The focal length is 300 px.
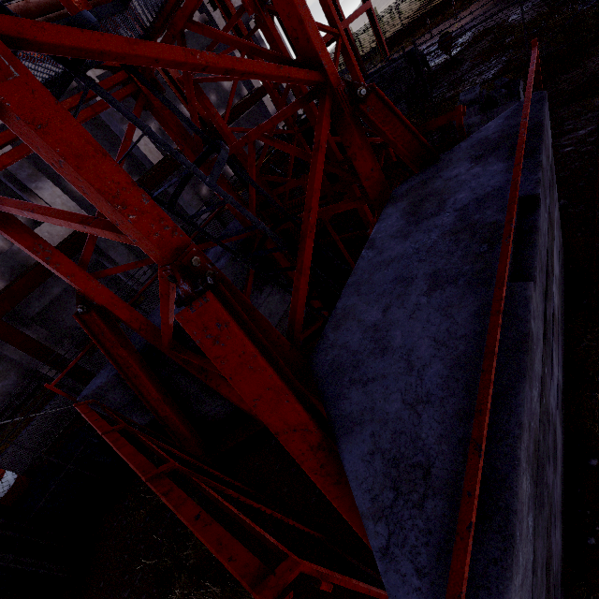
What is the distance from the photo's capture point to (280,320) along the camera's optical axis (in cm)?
567

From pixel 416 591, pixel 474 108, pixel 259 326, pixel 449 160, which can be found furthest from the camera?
pixel 474 108

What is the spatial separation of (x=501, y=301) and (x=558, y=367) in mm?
2228

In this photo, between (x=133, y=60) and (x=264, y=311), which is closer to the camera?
(x=133, y=60)

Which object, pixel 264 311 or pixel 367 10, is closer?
pixel 264 311

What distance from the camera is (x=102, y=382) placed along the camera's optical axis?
14.1 ft

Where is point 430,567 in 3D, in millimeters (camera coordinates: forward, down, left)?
(1122, 1005, -493)

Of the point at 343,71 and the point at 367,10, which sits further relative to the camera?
the point at 343,71

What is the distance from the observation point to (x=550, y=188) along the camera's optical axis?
9.36 ft

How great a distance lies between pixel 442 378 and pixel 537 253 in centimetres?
108

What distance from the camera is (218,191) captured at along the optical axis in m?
2.09

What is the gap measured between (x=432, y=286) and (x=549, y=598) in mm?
1880

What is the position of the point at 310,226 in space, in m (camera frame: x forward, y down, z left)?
(2.52, -0.61, -0.09)

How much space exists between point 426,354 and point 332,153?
18.5 ft

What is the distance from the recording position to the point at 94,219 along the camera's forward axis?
1.92 metres

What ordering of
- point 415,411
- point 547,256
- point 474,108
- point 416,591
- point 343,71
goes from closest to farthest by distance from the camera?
1. point 416,591
2. point 415,411
3. point 547,256
4. point 474,108
5. point 343,71

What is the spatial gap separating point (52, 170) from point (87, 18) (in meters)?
15.6

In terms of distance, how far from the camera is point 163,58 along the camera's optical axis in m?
1.68

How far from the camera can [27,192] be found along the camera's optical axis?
31.3 ft

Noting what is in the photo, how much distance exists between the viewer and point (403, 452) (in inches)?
56.9

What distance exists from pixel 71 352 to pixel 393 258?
11694 millimetres

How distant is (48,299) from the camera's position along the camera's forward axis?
32.2 ft

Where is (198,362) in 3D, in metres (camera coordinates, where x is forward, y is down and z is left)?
(3.71, 0.78, 1.25)
